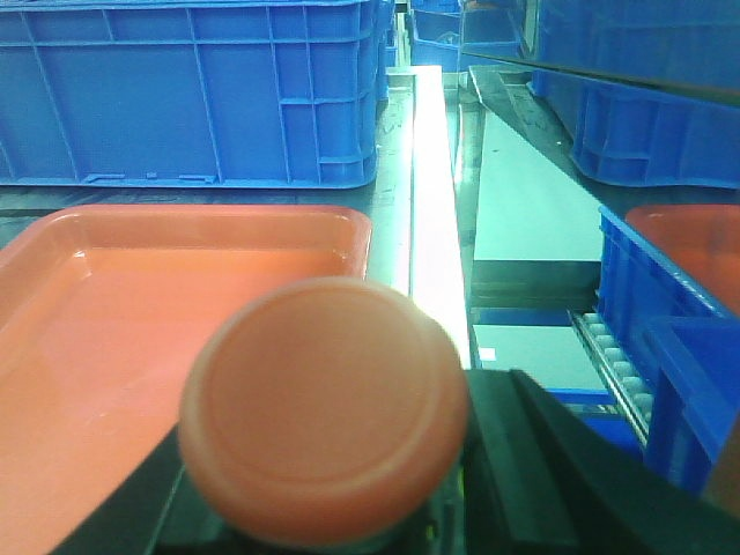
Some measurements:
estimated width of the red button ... 3.9 cm
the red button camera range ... 7.4 cm
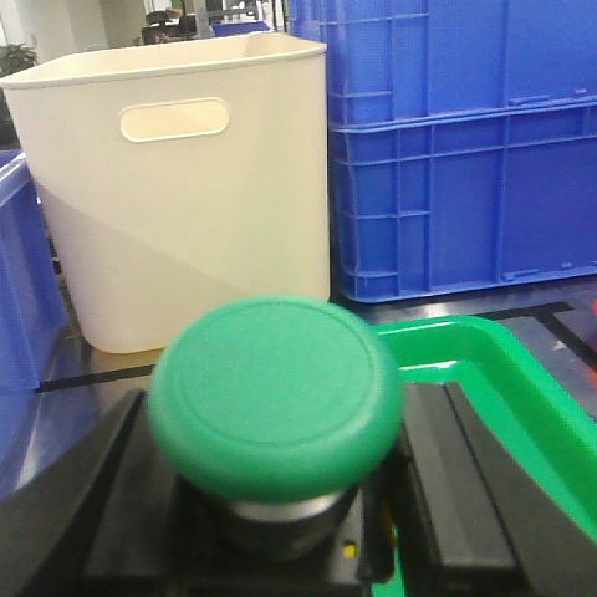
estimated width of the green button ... 3.5 cm
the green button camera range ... 8.3 cm
